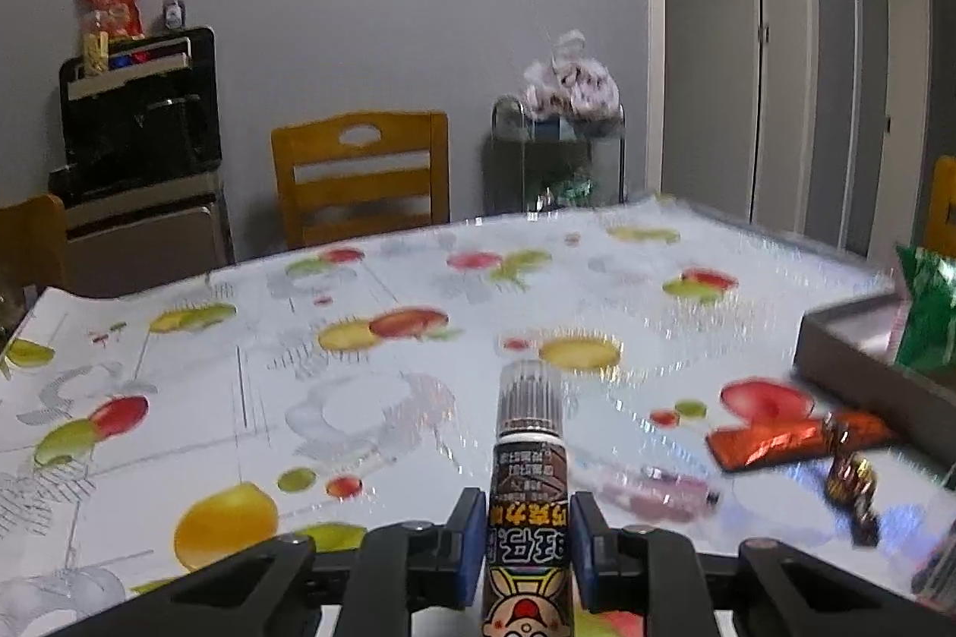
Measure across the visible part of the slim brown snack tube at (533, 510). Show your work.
Real size: about 2.1 cm
Opposite edges: (488, 510), (568, 510)
Apparent size = 568 - 488 = 80 px
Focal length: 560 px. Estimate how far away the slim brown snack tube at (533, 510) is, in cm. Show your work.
Depth = focal length * real size / apparent size = 560 * 2.1 / 80 = 14.7 cm
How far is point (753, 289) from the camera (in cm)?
49.3
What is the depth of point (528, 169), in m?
1.51
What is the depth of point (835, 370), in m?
0.31
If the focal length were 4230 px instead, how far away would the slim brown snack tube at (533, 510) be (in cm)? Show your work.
Depth = focal length * real size / apparent size = 4230 * 2.1 / 80 = 111.0 cm
